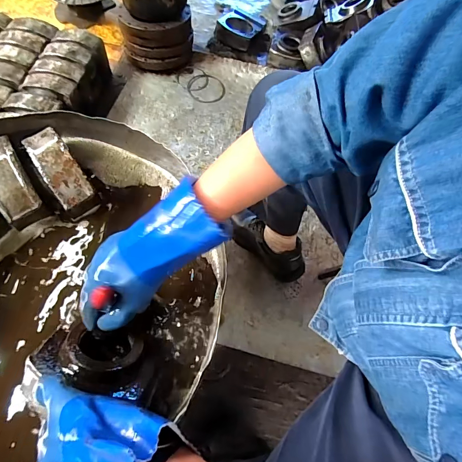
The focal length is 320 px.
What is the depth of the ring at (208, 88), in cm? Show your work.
Edges: (186, 88), (225, 88)
Physical size ≈ 14.8 cm
Apparent size = 225 - 186 = 39 px
Depth = focal length · physical size / apparent size = 320 · 14.8 / 39 = 121.4 cm
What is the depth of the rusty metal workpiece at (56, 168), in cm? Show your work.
Edges: (31, 135), (85, 215)
Physical size ≈ 17.1 cm
Apparent size = √((85 - 31)² + (215 - 135)²) = 97 px
Depth = focal length · physical size / apparent size = 320 · 17.1 / 97 = 56.4 cm
